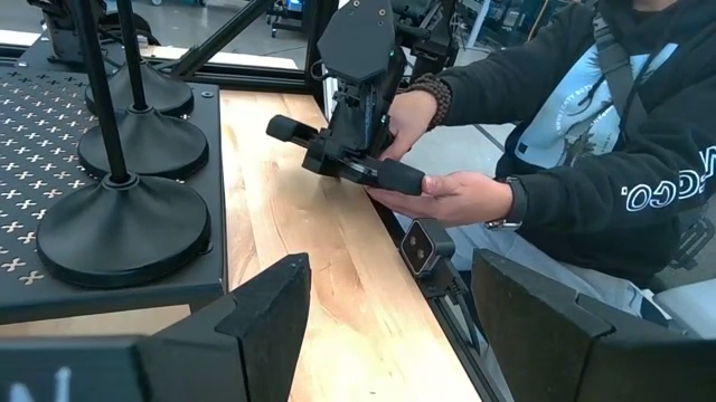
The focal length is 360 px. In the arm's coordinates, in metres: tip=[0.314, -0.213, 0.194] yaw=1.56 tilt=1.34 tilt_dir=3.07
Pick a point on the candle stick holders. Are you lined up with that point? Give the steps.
Candle stick holders: at (123, 212)
Spot straight below the gripper: below the picture
Offset right in the picture ≈ -0.104 m
Offset up in the picture ≈ 0.043 m
Picture right, in the arm's axes = (cos(yaw), sin(yaw)) = (cos(1.56), sin(1.56)) = (0.011, 1.000)
Picture up, in the arm's axes = (-sin(yaw), cos(yaw)) = (-1.000, 0.011)
Move = offset right × picture right + offset up × picture up = -0.104 × (0.011, 1.000) + 0.043 × (-1.000, 0.011) = (-0.044, -0.104) m
Target = tip + move = (0.314, -0.213) + (-0.044, -0.104) = (0.270, -0.317) m
Distance to move = √((-0.044)² + (-0.104)²) = 0.113 m
Lined up (within 0.02 m)? 0.113 ≥ 0.02, so no
